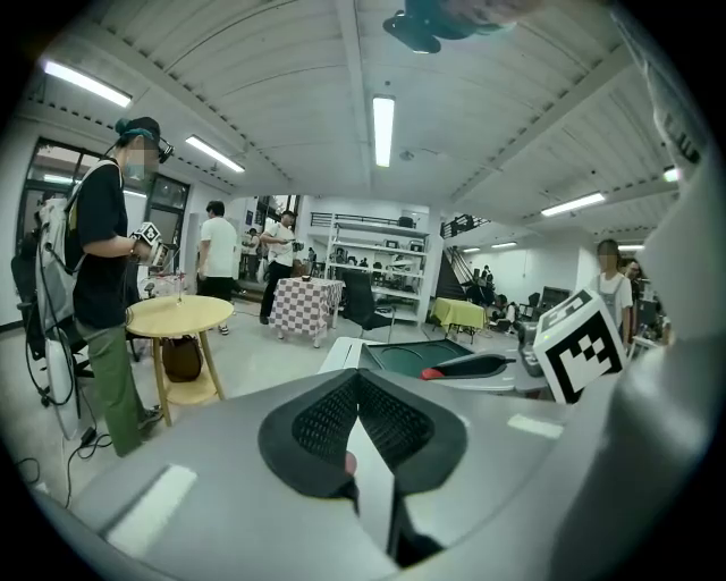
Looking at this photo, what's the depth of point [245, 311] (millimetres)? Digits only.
2750

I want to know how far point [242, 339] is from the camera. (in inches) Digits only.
73

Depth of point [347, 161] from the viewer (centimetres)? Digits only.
270

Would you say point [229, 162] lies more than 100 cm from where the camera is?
yes

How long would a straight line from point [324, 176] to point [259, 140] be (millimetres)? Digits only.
1596

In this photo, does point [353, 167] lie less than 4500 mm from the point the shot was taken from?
yes

